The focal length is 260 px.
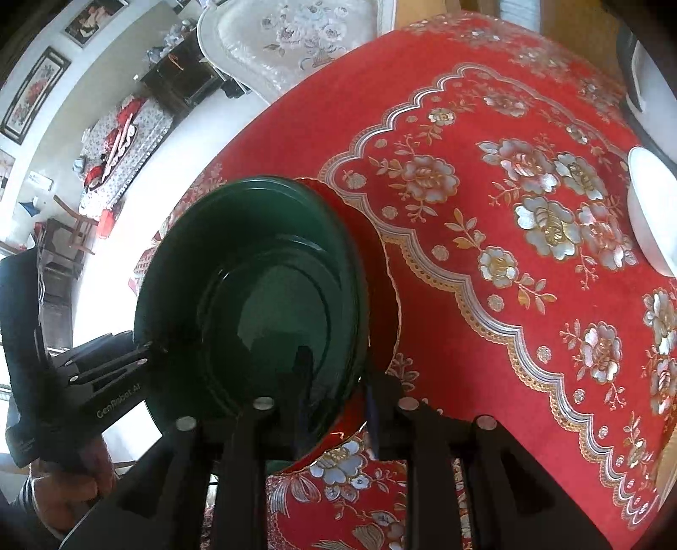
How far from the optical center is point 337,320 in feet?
0.510

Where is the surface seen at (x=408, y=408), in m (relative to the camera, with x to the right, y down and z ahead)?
(0.023, 0.038, 0.075)

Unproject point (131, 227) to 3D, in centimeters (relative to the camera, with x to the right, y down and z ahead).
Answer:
(-192.0, -56.5, 185.3)

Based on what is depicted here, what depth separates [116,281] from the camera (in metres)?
1.739

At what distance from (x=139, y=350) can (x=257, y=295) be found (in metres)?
0.094

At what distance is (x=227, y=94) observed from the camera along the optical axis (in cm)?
177.9

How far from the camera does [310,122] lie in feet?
0.812

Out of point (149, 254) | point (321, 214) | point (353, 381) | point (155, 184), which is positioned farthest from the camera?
point (155, 184)

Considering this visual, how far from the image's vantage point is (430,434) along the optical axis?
0.062m

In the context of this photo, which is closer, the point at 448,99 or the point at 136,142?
the point at 448,99

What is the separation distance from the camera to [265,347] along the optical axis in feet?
0.572

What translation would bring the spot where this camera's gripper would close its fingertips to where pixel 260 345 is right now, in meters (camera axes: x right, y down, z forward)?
(-0.054, 0.005, 0.047)

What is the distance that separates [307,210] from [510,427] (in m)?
0.183

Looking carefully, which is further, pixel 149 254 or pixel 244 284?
pixel 149 254

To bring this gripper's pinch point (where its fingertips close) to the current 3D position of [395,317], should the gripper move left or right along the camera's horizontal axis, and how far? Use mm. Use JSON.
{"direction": "right", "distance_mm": 27}

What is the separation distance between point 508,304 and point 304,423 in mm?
145

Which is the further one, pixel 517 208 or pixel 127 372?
pixel 517 208

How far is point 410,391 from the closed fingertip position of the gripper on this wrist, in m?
0.060

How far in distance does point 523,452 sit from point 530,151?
0.231 meters

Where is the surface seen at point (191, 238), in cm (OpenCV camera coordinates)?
(-10.6, -3.6, 17.0)

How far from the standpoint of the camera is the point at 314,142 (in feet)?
0.773

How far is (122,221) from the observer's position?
1.991 m

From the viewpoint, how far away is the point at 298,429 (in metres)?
0.072

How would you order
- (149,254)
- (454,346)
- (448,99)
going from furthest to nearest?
(149,254), (448,99), (454,346)

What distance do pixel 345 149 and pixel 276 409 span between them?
22.3 cm

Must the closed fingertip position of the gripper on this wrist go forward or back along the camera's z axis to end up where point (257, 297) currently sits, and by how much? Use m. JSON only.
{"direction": "forward", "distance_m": 0.055}

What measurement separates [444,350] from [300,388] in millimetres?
103
